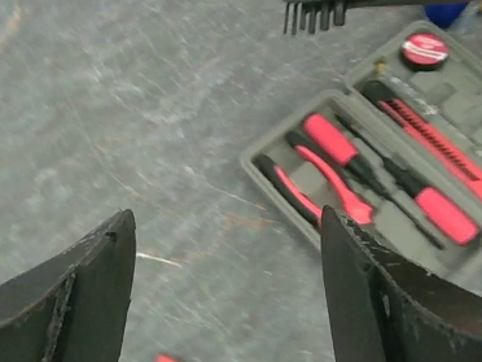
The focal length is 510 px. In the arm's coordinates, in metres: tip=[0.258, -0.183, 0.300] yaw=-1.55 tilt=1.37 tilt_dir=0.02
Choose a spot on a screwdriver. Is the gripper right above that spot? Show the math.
Screwdriver: at (447, 216)
Going straight down, the gripper lands at: (236, 358)
Error right in the image ≈ 0.178 m
Error up in the image ≈ 0.106 m
Image right, in the arm's axes = (cos(yaw), sin(yaw)) = (cos(-1.55), sin(-1.55)) = (0.021, -1.000)
Image up, in the arm's axes = (-sin(yaw), cos(yaw)) = (1.000, 0.021)
Move = error right · image right + error up · image up = 0.178 · (0.021, -1.000) + 0.106 · (1.000, 0.021) = (0.110, -0.176) m
New position = tip + move = (0.258, -0.183) + (0.110, -0.176) = (0.368, -0.359) m
Distance to move = √(0.110² + (-0.176)²) = 0.208 m
Lined up (within 0.02 m)? 0.208 ≥ 0.02, so no
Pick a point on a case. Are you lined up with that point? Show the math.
Case: at (469, 108)
Going straight down, the gripper lands at: (236, 358)
Error right in the image ≈ 0.227 m
Error up in the image ≈ 0.220 m
Image right, in the arm's axes = (cos(yaw), sin(yaw)) = (cos(-1.55), sin(-1.55)) = (0.021, -1.000)
Image up, in the arm's axes = (-sin(yaw), cos(yaw)) = (1.000, 0.021)
Move = error right · image right + error up · image up = 0.227 · (0.021, -1.000) + 0.220 · (1.000, 0.021) = (0.225, -0.222) m
New position = tip + move = (0.258, -0.183) + (0.225, -0.222) = (0.483, -0.405) m
Distance to move = √(0.225² + (-0.222)²) = 0.316 m
Lined up (within 0.02 m)? 0.316 ≥ 0.02, so no
